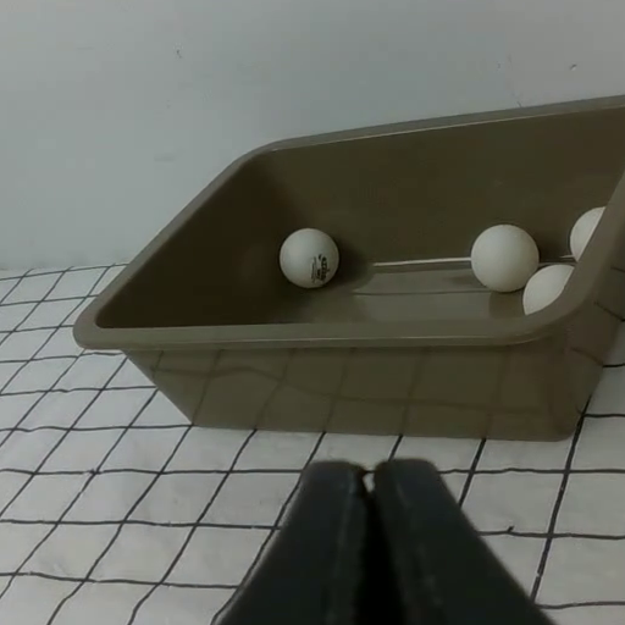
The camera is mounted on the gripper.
[INFO] the ball near (502,256) width estimate: 4.0 cm
